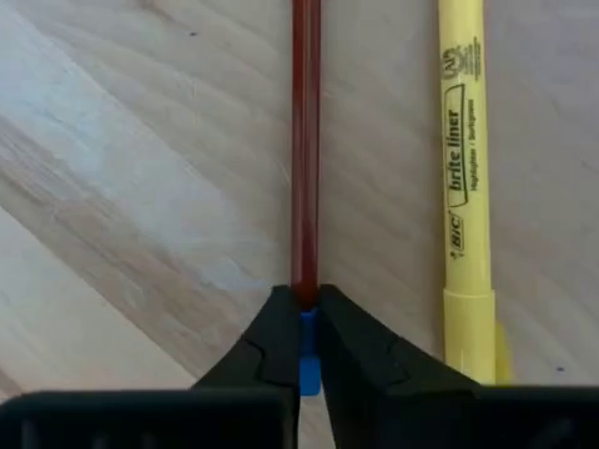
Operator: Which has the lower depth value, the spot at pixel (365, 407) or the spot at pixel (164, 168)?
Robot: The spot at pixel (365, 407).
Operator: Locate the dark red pencil and estimate the distance from the camera (cm).
Robot: (305, 139), 8.7 centimetres
